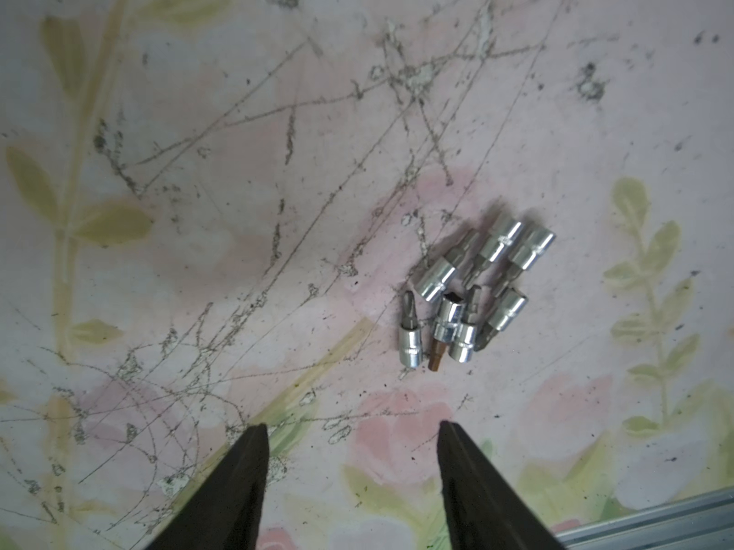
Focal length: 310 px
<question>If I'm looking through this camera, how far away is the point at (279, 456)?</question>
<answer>The point at (279, 456) has a depth from the camera of 0.170 meters.</answer>
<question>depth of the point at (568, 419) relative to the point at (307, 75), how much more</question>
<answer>The point at (568, 419) is more remote from the camera than the point at (307, 75) by 0.081 meters.</answer>
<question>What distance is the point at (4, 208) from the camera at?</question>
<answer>The depth at the point at (4, 208) is 0.106 meters.</answer>
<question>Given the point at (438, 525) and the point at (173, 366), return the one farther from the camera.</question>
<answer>Checking the point at (438, 525) against the point at (173, 366), the farther from the camera turns out to be the point at (438, 525).</answer>
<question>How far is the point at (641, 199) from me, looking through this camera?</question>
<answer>Seen from the camera, the point at (641, 199) lies at a depth of 0.135 meters.</answer>
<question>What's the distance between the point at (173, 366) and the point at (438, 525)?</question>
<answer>The point at (438, 525) lies at a distance from the point at (173, 366) of about 0.192 meters.</answer>
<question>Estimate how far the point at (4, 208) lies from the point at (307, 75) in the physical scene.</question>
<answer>Straight-line distance, the point at (307, 75) to the point at (4, 208): 0.120 meters.</answer>
